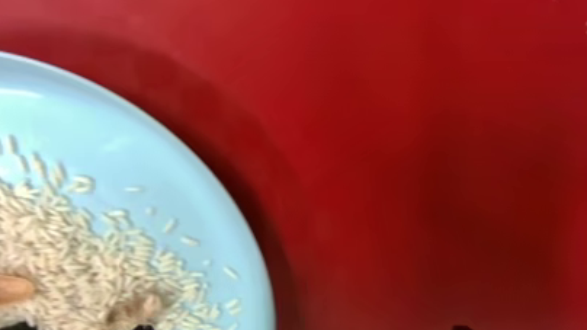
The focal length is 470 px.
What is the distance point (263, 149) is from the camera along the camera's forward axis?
16.6 cm

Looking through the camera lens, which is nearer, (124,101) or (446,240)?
(124,101)

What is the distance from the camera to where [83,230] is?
0.541 ft

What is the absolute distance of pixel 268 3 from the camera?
15.3cm

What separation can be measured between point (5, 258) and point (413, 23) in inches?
6.27

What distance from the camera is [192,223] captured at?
16.6 cm

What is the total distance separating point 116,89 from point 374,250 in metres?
0.108

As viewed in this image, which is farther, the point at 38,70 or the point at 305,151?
the point at 305,151

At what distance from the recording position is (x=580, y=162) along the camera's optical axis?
168mm

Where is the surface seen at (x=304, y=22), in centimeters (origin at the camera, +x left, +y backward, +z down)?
(-0.4, -15.5, -4.6)

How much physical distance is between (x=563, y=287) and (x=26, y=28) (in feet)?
0.709

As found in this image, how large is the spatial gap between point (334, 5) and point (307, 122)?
3.9cm

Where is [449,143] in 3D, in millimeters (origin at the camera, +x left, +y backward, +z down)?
(-55, -166, -8)

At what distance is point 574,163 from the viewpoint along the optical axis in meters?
0.169

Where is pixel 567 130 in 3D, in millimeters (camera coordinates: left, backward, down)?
(-97, -165, -12)

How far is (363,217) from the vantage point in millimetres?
173

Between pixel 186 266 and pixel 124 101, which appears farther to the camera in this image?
pixel 186 266

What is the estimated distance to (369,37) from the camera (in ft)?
0.512

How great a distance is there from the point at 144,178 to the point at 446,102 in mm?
106

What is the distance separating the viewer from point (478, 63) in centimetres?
15.9

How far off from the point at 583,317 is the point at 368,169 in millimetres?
112
